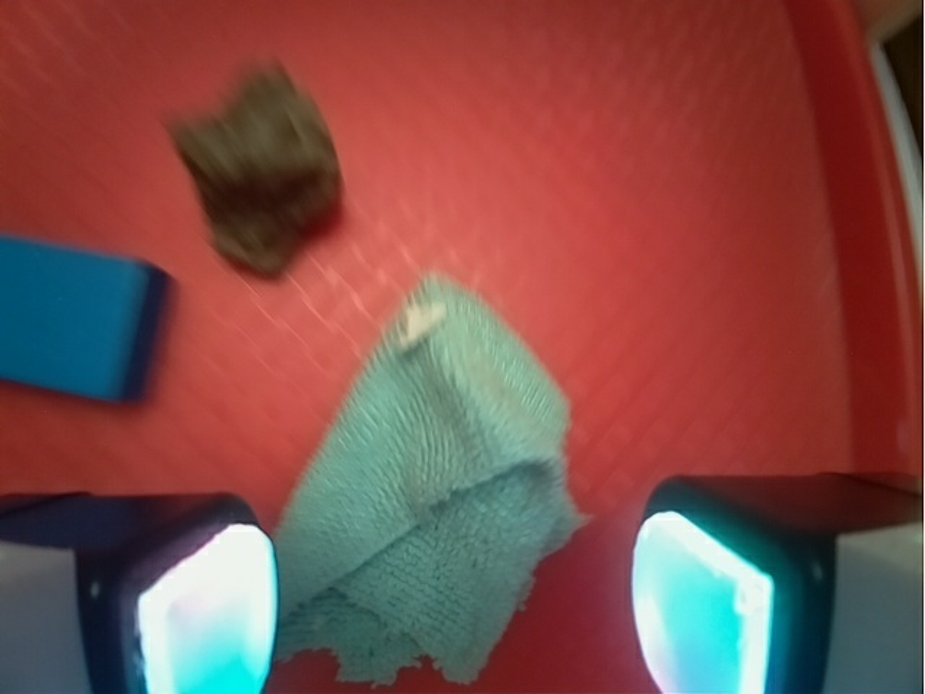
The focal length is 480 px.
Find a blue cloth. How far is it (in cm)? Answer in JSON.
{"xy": [434, 493], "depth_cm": 9.6}
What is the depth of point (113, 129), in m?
0.104
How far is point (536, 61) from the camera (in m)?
0.122
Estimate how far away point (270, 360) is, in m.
0.105
